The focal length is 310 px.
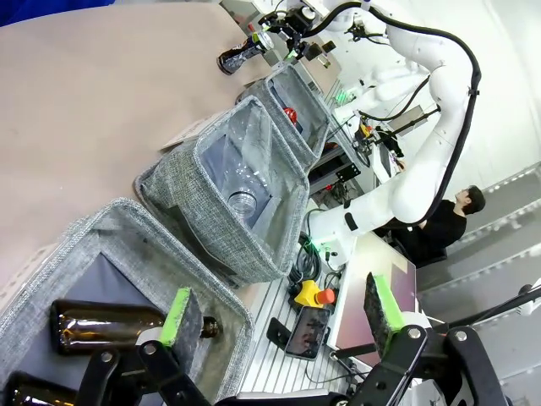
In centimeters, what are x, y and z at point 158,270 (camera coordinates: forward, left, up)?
(34.8, 13.5, -7.5)

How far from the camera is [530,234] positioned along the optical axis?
2197mm

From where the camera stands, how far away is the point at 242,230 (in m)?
0.369

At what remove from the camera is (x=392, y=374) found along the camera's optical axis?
0.072m

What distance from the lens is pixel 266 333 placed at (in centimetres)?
66.6

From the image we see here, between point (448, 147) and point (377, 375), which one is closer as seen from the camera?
point (377, 375)

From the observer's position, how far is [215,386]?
0.969ft

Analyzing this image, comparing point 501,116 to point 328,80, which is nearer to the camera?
point 328,80

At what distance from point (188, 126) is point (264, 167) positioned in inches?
6.91

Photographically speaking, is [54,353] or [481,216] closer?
[54,353]

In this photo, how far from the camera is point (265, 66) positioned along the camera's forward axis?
919mm

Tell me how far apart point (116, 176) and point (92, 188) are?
0.042 m

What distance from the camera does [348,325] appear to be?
0.854 meters

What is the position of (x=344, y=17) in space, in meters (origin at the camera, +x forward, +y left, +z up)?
(0.756, -0.214, 0.552)

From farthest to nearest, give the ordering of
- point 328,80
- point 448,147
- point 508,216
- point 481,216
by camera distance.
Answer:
point 481,216 → point 508,216 → point 328,80 → point 448,147

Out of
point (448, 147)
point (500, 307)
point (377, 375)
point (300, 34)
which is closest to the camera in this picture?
point (377, 375)

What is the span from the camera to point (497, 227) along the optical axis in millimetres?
2555

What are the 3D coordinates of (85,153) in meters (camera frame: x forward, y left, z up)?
(0.341, 0.237, 0.069)

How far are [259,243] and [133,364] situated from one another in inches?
12.11

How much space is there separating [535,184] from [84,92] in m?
3.749

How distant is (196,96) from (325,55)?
2.039m

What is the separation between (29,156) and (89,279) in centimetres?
16.1

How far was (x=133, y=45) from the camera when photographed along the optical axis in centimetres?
47.8
